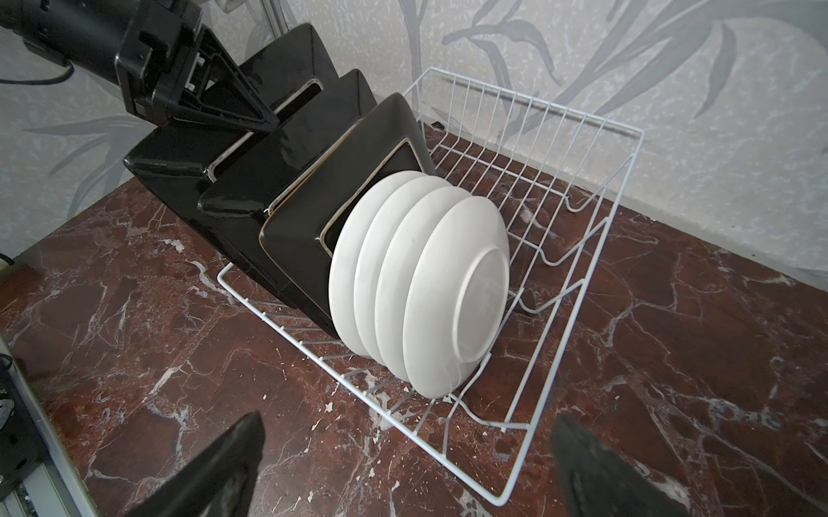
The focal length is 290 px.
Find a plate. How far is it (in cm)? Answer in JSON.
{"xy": [458, 291], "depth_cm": 25.4}
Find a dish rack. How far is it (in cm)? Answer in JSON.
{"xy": [487, 135], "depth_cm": 58.2}
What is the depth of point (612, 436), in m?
0.321
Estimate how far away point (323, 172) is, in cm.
24.8
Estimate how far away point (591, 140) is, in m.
0.474
